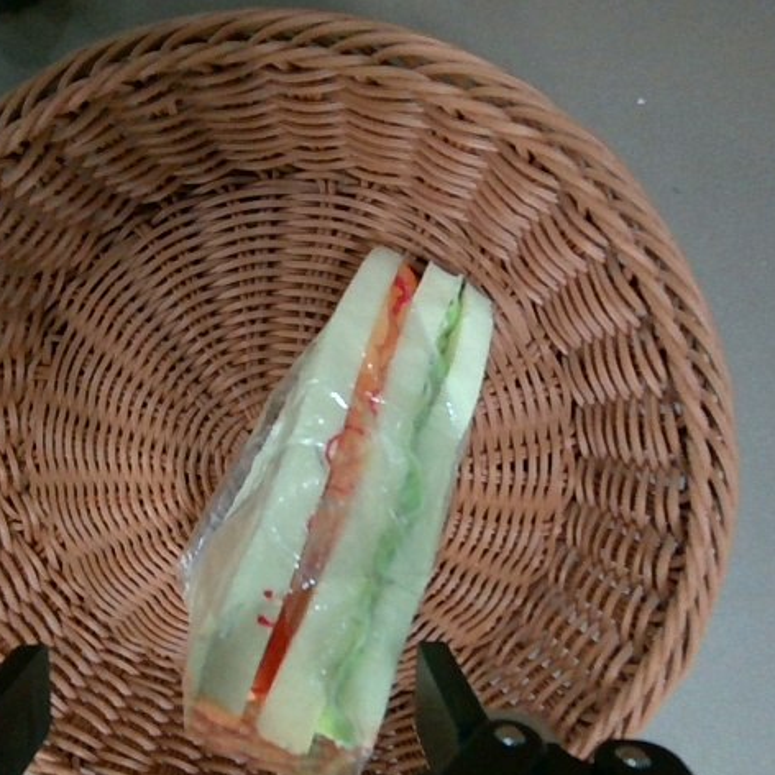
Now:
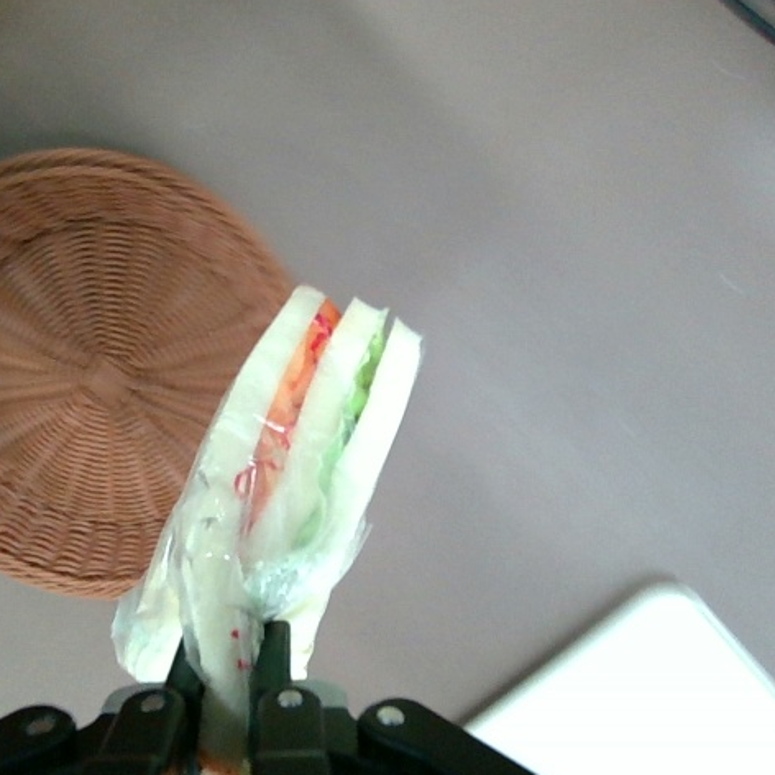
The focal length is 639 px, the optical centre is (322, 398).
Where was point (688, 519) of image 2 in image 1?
out of view
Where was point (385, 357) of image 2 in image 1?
moved
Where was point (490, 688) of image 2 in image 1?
out of view
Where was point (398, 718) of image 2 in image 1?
on the gripper
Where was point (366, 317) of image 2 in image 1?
moved
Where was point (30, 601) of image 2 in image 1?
out of view
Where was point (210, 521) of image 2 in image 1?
moved
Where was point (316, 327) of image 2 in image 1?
moved
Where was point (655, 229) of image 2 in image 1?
out of view
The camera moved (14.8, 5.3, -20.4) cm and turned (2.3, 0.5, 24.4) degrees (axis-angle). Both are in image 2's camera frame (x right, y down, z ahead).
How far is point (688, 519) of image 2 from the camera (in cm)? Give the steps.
Same point in image 1: out of view, so can't triangulate
Depth ≈ 47.8 cm
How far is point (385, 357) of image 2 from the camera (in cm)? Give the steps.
Same point in image 1: it moved, so can't triangulate
Depth ≈ 17.6 cm
